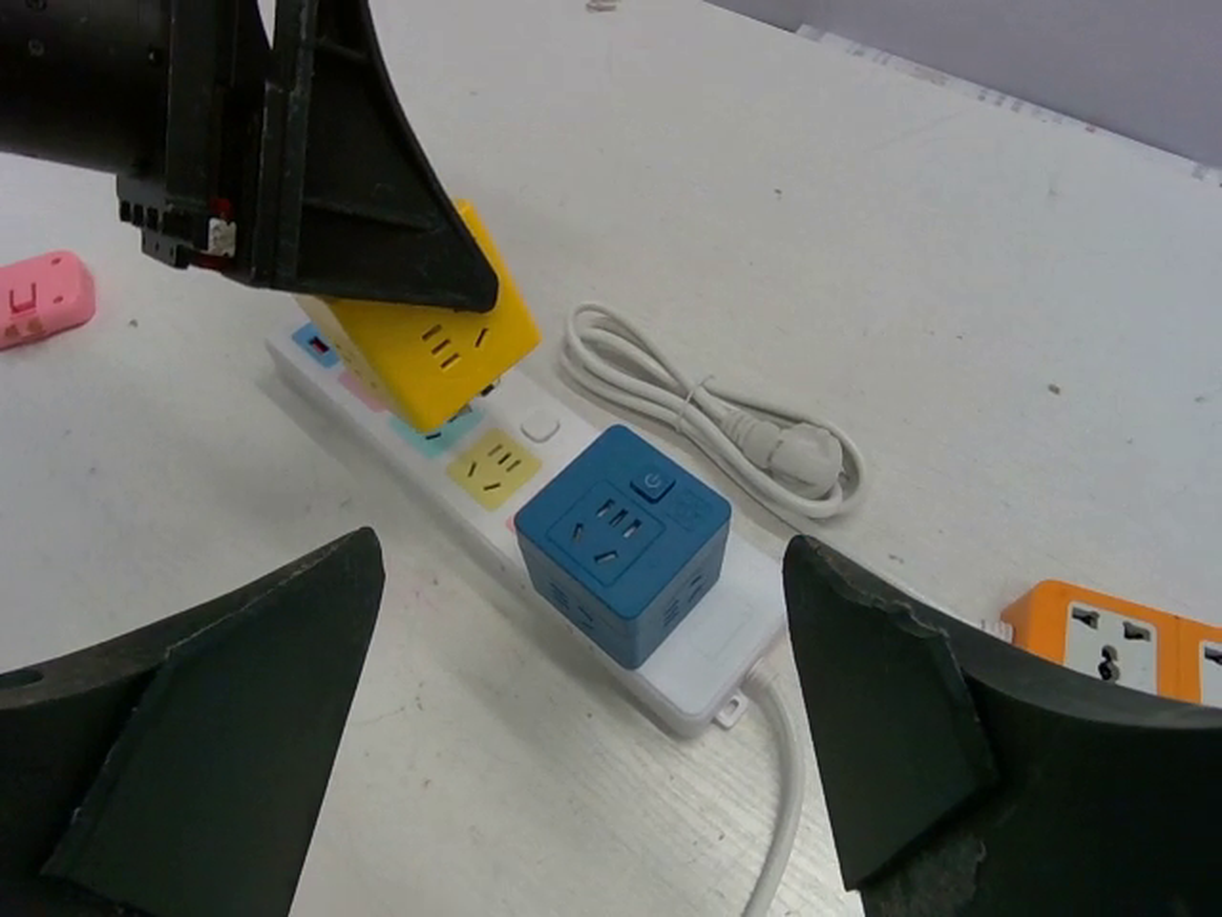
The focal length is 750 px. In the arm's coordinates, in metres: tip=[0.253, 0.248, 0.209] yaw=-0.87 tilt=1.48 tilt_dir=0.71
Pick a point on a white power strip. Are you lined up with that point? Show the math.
White power strip: at (690, 682)
Where the gripper would land if lowered vertically: (620, 769)
Error right in the picture ≈ 0.029 m
Error up in the picture ≈ 0.027 m
Picture right, in the arm's axes = (cos(yaw), sin(yaw)) = (cos(-0.87), sin(-0.87)) = (0.645, -0.764)
Picture up, in the arm's axes = (-sin(yaw), cos(yaw)) = (0.764, 0.645)
Move = error right × picture right + error up × picture up = 0.029 × (0.645, -0.764) + 0.027 × (0.764, 0.645) = (0.039, -0.005) m
Goal = tip + move = (0.253, 0.248) + (0.039, -0.005) = (0.292, 0.243) m
Length of the move = √(0.039² + (-0.005)²) = 0.039 m
Lined up (within 0.02 m)? 0.039 ≥ 0.02, so no
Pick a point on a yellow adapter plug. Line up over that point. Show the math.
Yellow adapter plug: at (426, 358)
Where the gripper would land if lowered vertically: (620, 769)
Error right in the picture ≈ -0.060 m
Error up in the picture ≈ 0.103 m
Picture right, in the arm's axes = (cos(yaw), sin(yaw)) = (cos(-0.87), sin(-0.87)) = (0.645, -0.764)
Picture up, in the arm's axes = (-sin(yaw), cos(yaw)) = (0.764, 0.645)
Move = error right × picture right + error up × picture up = -0.060 × (0.645, -0.764) + 0.103 × (0.764, 0.645) = (0.040, 0.112) m
Goal = tip + move = (0.253, 0.248) + (0.040, 0.112) = (0.293, 0.360) m
Length of the move = √(0.040² + 0.112²) = 0.119 m
Lined up to begin with (within 0.02 m)? 0.119 ≥ 0.02, so no
